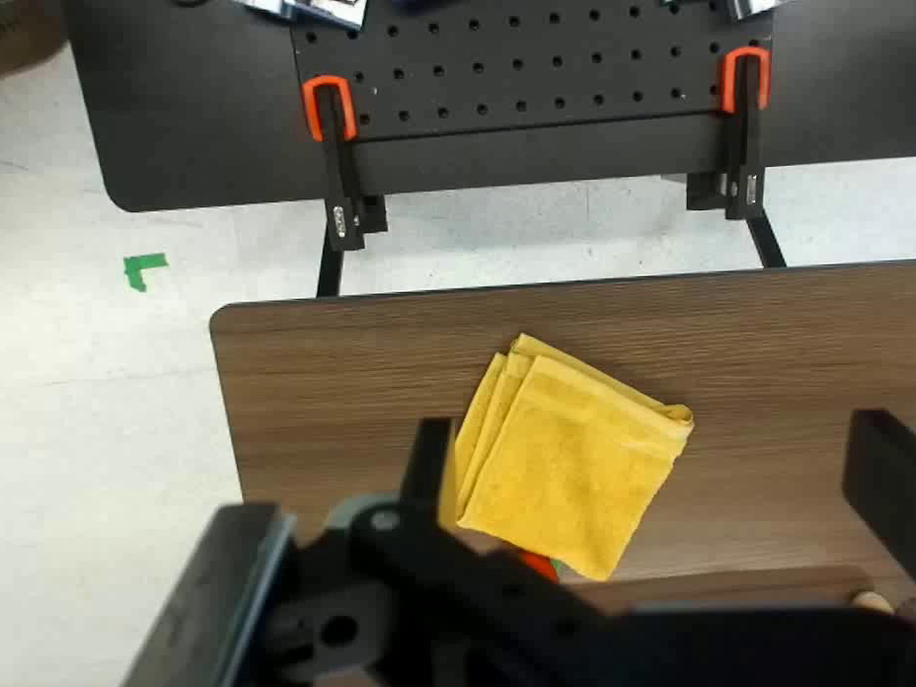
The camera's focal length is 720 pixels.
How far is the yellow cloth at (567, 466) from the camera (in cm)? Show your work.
Physical span ≈ 17.7 cm
Opposite edges: (464, 420), (648, 503)
Span in pixels = √((648 − 464)² + (503 − 420)²) = 202 px
Distance from the camera = focal length × physical span ÷ span in pixels = 720 × 17.7 ÷ 202 = 63.1 cm
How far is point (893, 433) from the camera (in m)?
0.142
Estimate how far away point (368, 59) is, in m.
0.457
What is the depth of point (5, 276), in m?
1.276
